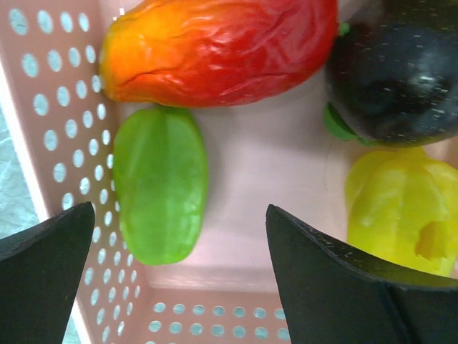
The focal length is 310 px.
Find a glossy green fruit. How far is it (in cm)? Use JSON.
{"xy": [159, 170], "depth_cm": 16.0}
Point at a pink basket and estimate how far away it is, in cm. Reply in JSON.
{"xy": [204, 300], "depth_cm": 23.2}
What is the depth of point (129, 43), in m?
0.13
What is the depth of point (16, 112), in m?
0.11
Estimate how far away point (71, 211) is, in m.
0.13
